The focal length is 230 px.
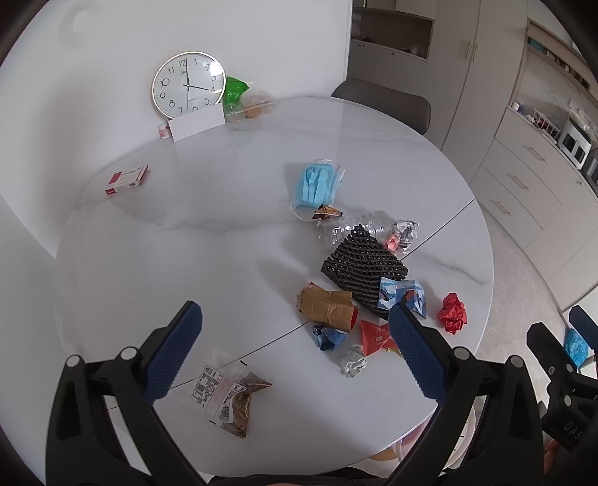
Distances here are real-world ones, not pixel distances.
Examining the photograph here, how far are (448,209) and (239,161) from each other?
0.539 meters

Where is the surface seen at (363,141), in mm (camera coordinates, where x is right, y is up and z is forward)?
(206, 307, 623)

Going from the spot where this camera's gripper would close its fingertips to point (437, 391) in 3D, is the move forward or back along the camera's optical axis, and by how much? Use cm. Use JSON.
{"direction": "back", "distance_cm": 7.4}

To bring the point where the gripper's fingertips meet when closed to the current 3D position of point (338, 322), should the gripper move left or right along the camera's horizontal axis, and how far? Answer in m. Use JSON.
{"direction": "right", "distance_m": 0.055}

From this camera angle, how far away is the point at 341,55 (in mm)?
771

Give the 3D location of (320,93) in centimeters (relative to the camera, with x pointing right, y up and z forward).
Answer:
(11.9, 70.0, 90.4)

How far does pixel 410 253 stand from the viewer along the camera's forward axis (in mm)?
393

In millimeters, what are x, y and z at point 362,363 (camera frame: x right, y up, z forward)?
(91, -161, 268)

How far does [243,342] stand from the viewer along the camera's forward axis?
0.304 metres

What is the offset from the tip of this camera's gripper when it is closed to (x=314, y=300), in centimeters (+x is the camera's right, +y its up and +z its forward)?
(2.5, -3.8, 15.6)

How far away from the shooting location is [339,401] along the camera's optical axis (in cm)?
25.4

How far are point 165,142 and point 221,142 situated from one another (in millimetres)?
235

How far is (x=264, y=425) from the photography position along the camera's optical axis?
0.764 ft

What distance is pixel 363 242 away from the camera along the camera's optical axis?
337 millimetres

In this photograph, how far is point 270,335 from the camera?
1.020ft

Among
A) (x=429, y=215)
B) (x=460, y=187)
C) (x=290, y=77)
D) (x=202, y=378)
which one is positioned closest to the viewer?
(x=202, y=378)

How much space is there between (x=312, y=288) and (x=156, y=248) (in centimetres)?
31.7

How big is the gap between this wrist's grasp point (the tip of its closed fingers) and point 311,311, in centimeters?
16.9

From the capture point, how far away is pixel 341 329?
0.280m

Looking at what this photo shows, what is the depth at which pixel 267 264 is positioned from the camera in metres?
0.381

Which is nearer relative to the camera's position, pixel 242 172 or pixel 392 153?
pixel 242 172

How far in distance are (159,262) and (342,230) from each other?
0.346 meters

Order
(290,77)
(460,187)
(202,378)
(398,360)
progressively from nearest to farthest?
1. (202,378)
2. (398,360)
3. (460,187)
4. (290,77)

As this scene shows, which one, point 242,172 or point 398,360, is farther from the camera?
point 242,172

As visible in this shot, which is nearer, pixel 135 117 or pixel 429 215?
pixel 429 215

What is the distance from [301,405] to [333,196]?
1.256 ft

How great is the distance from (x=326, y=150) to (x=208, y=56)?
514 mm
